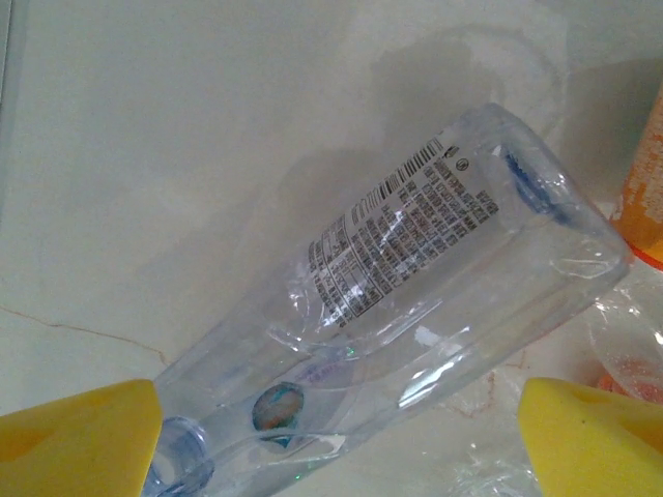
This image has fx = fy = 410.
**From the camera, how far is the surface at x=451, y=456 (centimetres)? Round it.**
roughly 16 cm

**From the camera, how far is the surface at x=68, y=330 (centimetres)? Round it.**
roughly 18 cm

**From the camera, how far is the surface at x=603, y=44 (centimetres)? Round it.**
roughly 10 cm

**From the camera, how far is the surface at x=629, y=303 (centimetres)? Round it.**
roughly 13 cm

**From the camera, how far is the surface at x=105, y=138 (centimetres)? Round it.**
roughly 14 cm

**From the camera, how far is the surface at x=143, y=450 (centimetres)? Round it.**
roughly 9 cm

